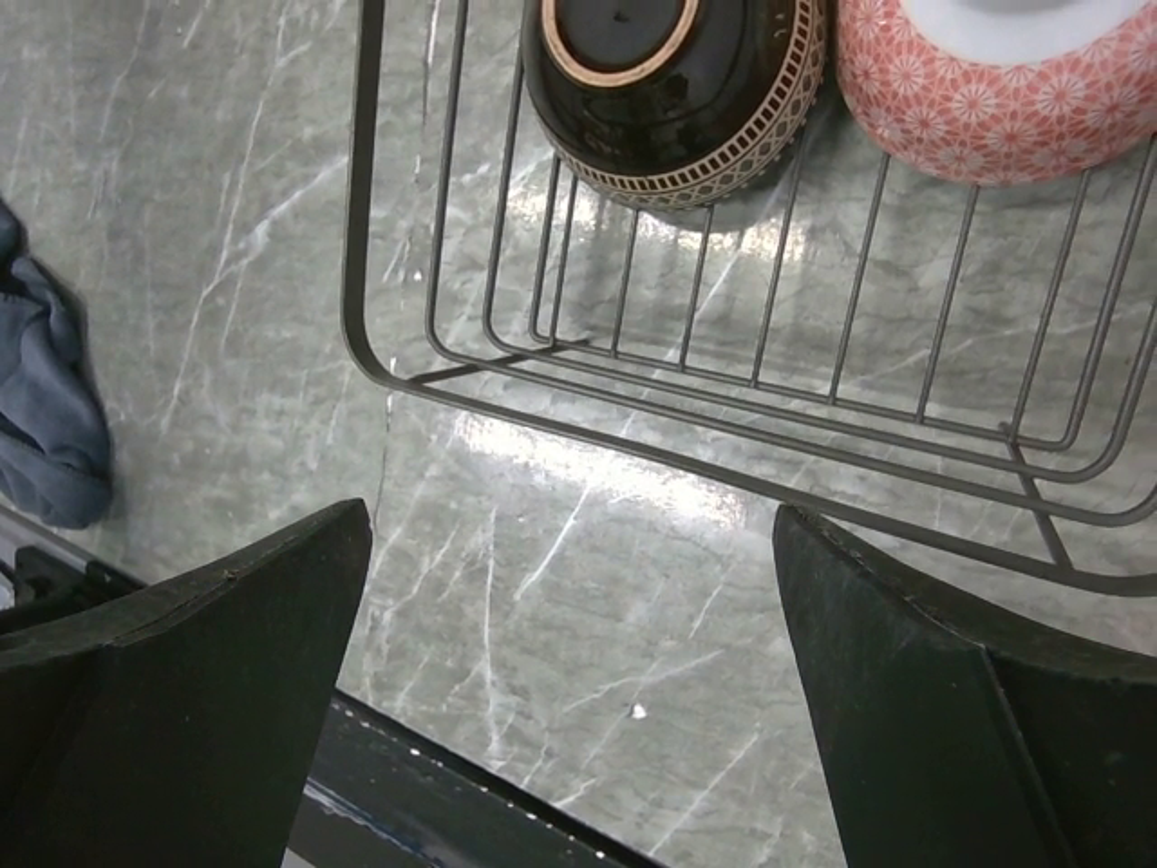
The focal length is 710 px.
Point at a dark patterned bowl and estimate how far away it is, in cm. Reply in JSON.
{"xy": [669, 82], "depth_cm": 22.0}
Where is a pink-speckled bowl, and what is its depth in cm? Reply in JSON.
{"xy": [986, 91], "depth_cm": 19.5}
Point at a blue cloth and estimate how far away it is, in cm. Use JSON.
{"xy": [46, 409], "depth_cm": 50.3}
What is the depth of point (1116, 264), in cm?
23.0
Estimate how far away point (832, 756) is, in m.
0.11
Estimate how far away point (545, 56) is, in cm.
23.7
